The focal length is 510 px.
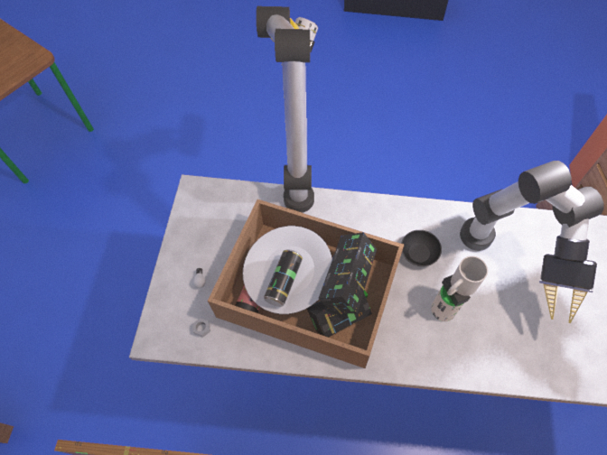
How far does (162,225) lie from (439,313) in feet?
4.73

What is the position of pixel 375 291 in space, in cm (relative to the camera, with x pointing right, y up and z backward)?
(19.1, -16.9, -135.2)

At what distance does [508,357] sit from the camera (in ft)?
4.13

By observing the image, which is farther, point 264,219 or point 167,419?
point 167,419

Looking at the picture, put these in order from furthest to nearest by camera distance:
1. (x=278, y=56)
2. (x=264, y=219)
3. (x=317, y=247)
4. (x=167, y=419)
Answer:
(x=167, y=419), (x=264, y=219), (x=317, y=247), (x=278, y=56)

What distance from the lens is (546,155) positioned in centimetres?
246.3

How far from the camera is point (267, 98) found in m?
2.67

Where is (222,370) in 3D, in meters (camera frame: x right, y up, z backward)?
(-0.310, -0.552, -2.007)

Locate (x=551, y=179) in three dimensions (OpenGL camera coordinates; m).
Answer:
(0.506, 0.099, -1.015)

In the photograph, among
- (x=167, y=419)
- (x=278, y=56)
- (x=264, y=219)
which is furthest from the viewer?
(x=167, y=419)

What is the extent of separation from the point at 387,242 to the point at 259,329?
0.38 meters

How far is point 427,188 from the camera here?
2386 mm

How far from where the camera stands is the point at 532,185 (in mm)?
1031

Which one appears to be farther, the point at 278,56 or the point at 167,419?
the point at 167,419

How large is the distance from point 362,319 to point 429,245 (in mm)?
287

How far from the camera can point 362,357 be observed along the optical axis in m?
1.18

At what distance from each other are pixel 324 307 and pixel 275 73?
1827 millimetres

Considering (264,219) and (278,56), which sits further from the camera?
(264,219)

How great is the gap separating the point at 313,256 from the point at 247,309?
0.679ft

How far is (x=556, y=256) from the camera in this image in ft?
3.70

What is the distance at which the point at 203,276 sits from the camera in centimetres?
137.0

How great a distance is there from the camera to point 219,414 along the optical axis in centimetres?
193.0

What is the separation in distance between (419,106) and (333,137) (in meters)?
0.49
